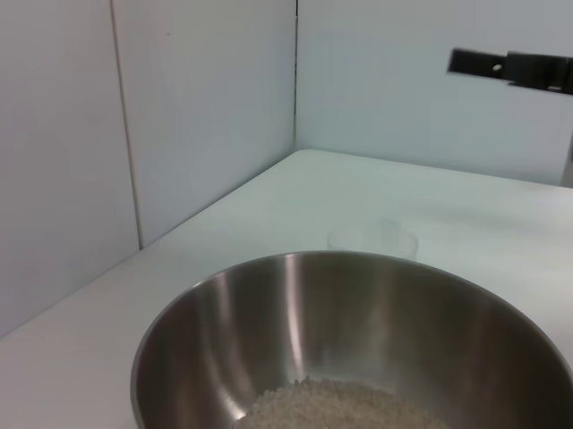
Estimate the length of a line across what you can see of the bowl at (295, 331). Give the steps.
Physical size: about 21.9 cm
Edge pixels: (141, 340), (550, 340)
Apparent size = 550 - 141 = 409 px
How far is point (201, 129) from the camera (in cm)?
63.1
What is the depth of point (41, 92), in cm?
42.3
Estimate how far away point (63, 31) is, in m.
0.430
